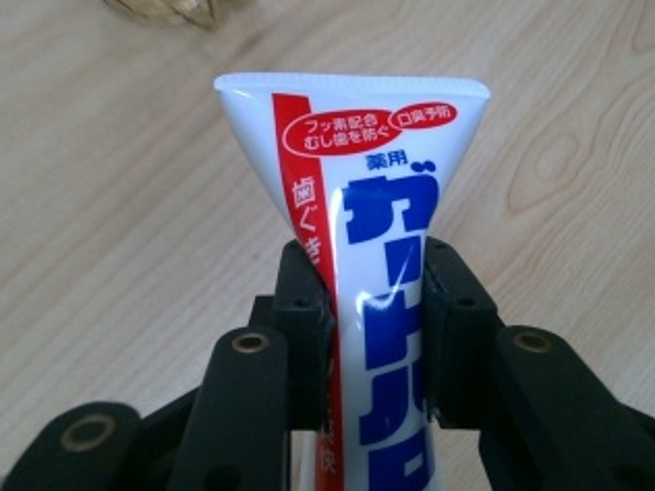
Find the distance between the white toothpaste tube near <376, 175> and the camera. approx. 8.5 cm
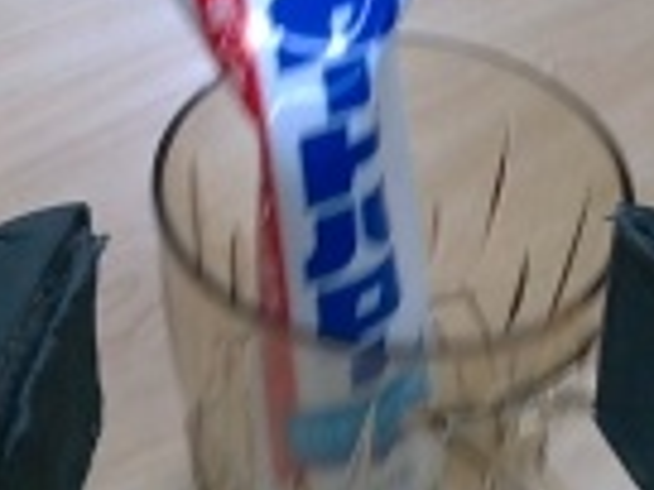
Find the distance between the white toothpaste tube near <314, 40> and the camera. approx. 15.5 cm
